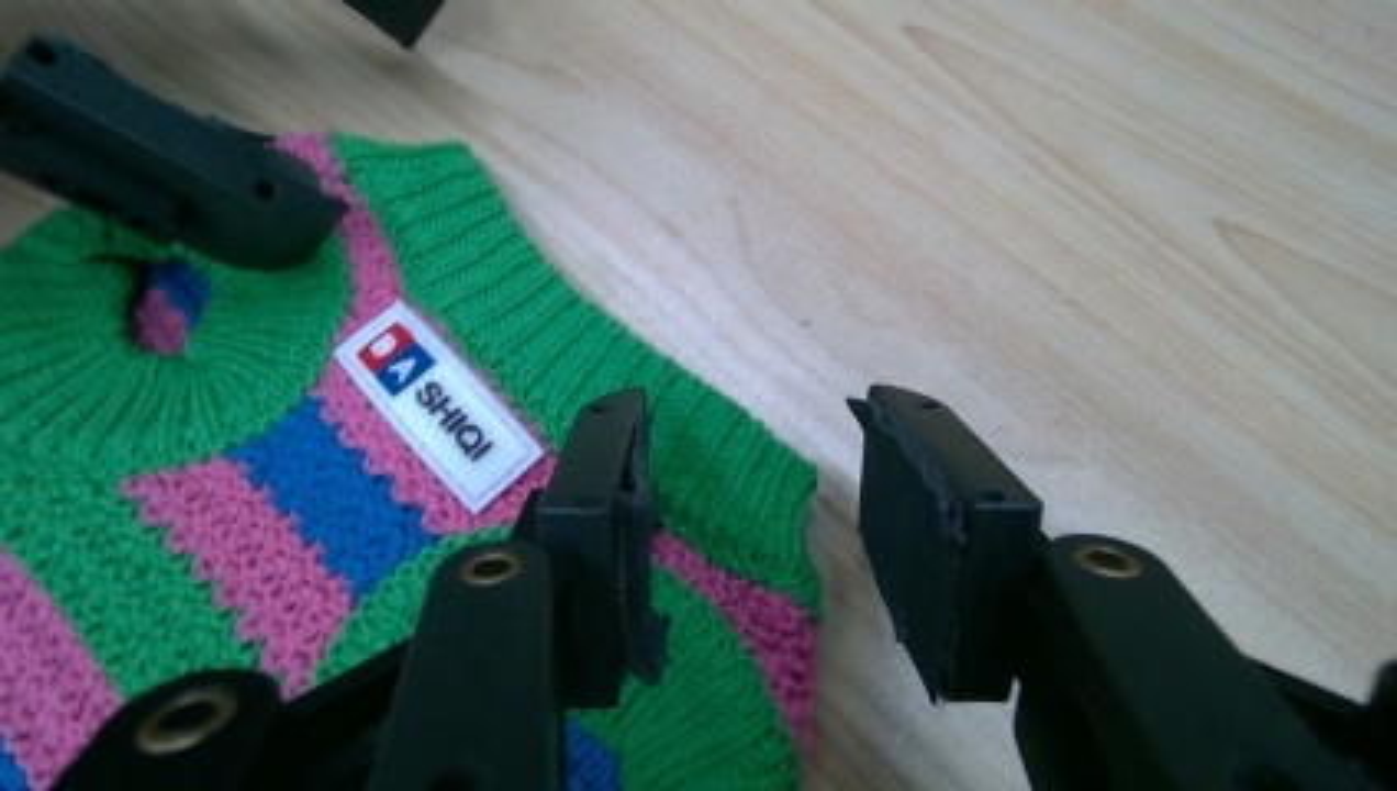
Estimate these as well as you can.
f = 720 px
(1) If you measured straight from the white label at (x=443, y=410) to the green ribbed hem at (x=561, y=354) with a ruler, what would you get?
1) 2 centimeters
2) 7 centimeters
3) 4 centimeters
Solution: 1
